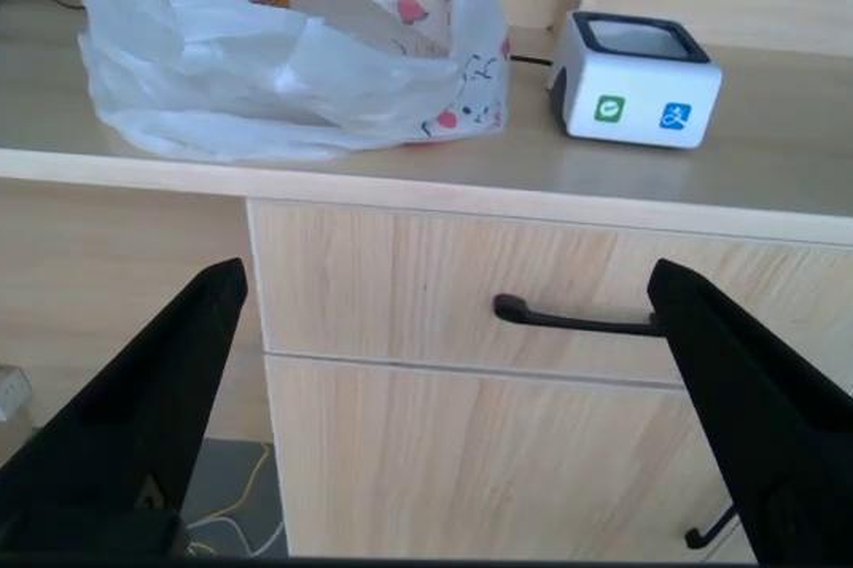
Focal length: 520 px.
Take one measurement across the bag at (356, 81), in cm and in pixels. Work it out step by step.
Physical size ≈ 29.0 cm
Edges: (88, 81), (508, 81)
Apparent size = 508 − 88 = 420 px
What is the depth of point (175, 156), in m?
0.302
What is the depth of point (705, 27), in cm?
68.5
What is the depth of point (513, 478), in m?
0.492
